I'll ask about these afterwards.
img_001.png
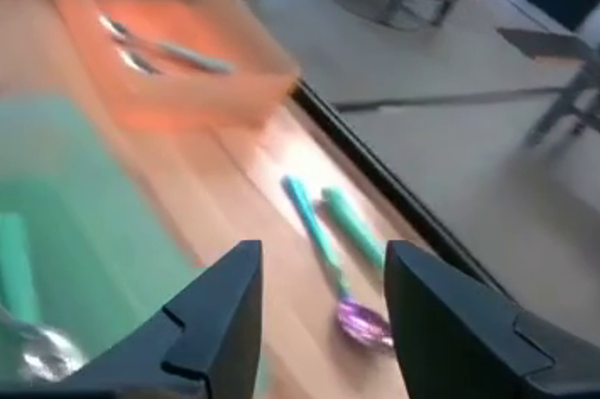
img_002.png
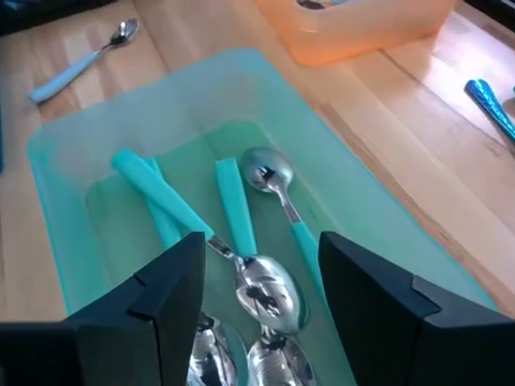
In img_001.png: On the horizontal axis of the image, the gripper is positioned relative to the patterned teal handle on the right.
